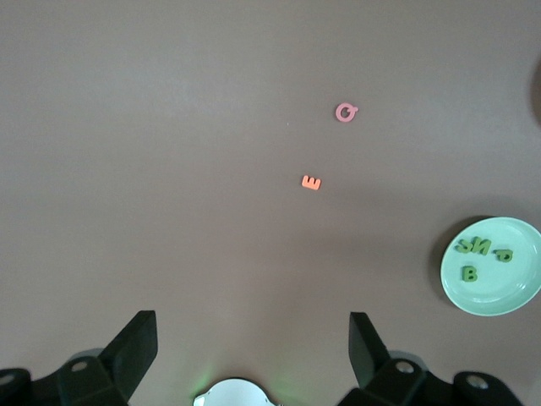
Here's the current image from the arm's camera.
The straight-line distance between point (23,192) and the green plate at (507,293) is ninety-eight centimetres.
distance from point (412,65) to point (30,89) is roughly sixty-nine centimetres
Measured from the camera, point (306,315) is sixty-eight centimetres away.
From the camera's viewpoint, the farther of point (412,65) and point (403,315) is point (403,315).
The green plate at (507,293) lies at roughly sixty-four centimetres from the camera.
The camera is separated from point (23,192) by sixty-four centimetres.
